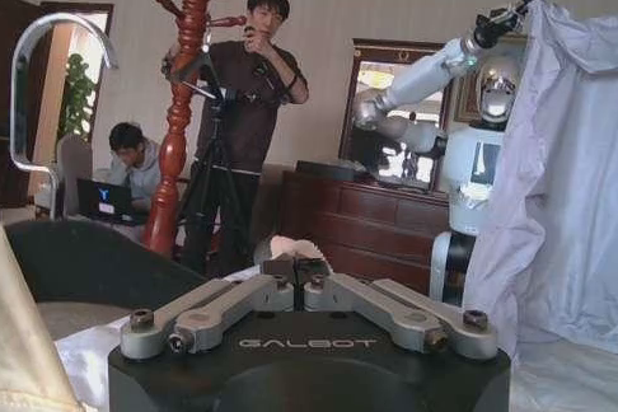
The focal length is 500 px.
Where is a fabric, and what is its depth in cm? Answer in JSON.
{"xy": [567, 248], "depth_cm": 112.2}
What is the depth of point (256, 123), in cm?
234.6
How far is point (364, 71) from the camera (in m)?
3.608
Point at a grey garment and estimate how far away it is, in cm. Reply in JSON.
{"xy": [140, 178], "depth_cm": 328.9}
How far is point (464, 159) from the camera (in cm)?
173.2
